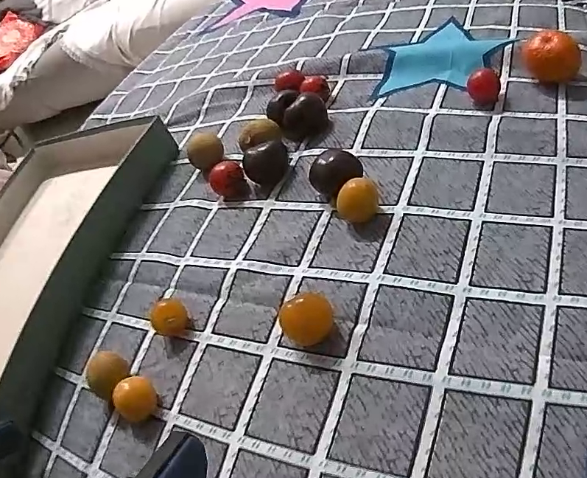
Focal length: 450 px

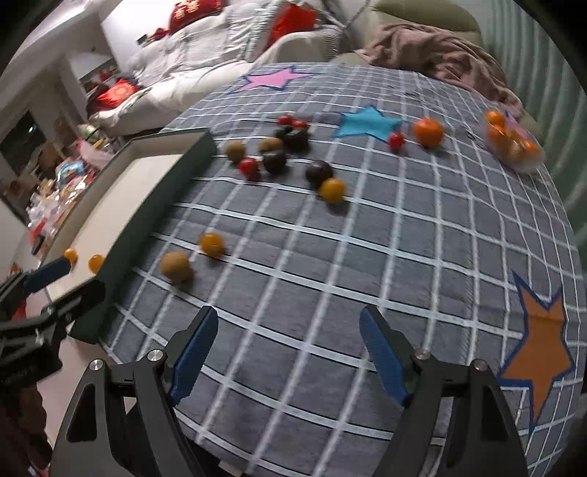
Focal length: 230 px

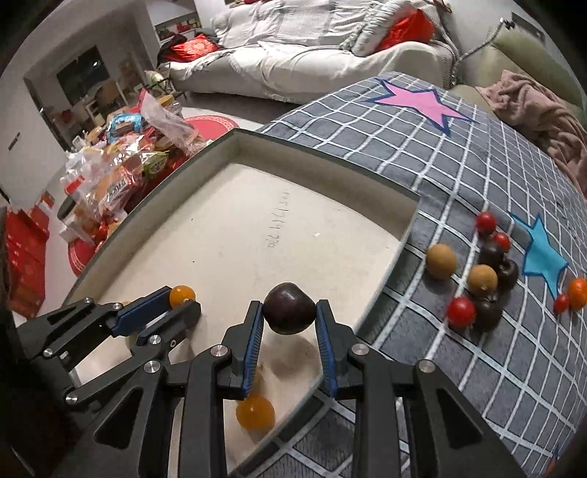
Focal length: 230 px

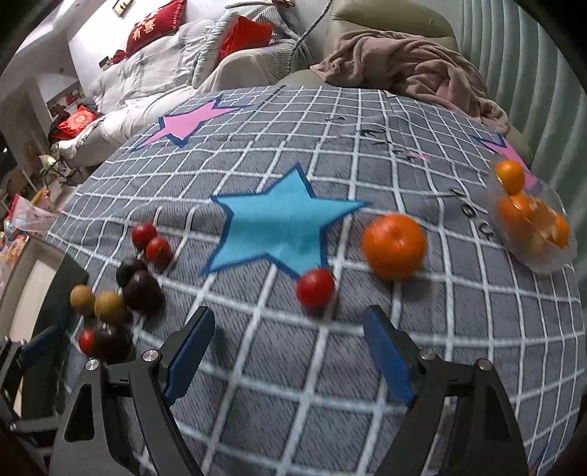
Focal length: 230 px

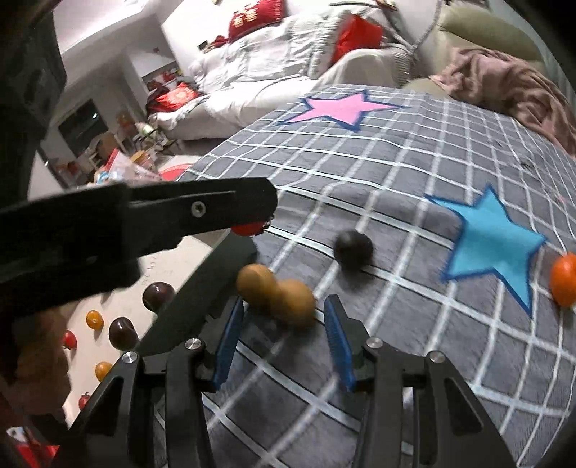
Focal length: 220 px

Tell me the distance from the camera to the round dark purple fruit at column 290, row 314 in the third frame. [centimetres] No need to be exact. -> About 11 cm
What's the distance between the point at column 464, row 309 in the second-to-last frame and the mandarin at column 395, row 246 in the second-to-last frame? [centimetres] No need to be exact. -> About 7 cm
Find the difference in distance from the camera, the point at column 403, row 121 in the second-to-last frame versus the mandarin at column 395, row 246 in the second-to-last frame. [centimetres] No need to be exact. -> About 14 cm
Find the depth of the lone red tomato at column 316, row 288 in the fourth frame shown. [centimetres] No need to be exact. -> About 12 cm
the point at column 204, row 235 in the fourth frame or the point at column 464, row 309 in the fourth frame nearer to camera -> The point at column 464, row 309 in the fourth frame
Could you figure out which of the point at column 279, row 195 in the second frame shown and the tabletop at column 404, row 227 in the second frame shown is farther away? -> The point at column 279, row 195 in the second frame shown
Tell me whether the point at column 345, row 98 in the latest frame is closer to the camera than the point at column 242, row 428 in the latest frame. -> No
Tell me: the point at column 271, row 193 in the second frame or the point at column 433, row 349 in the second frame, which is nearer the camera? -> The point at column 433, row 349 in the second frame
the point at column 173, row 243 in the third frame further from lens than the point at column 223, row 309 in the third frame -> Yes
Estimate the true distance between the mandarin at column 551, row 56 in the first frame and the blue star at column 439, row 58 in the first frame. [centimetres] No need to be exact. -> About 8 cm
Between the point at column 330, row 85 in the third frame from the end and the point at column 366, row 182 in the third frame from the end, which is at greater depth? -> The point at column 330, row 85 in the third frame from the end
